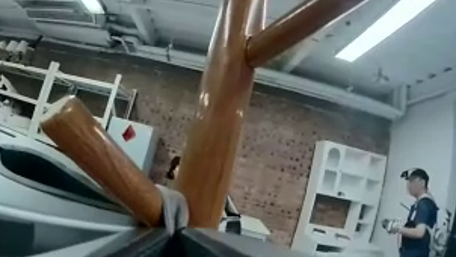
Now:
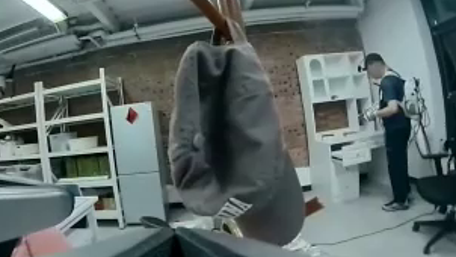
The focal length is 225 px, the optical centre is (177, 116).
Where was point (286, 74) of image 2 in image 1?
[300, 152]
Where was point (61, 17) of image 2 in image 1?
[98, 10]
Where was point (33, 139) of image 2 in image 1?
[28, 115]
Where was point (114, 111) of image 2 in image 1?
[114, 121]
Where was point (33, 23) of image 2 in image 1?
[72, 5]
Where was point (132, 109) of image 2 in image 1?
[131, 127]
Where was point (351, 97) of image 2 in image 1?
[357, 200]
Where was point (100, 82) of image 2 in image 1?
[112, 87]
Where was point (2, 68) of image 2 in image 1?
[30, 34]
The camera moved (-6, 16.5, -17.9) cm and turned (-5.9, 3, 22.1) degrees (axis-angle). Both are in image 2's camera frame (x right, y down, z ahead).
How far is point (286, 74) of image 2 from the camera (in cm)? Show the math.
Match in image 1: (300, 152)
Lens distortion: too large to triangulate
Depth by eye ≈ 294.9 cm
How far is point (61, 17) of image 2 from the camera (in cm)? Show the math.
Match in image 1: (98, 10)
Lens distortion: too large to triangulate
Depth by eye ≈ 208.3 cm
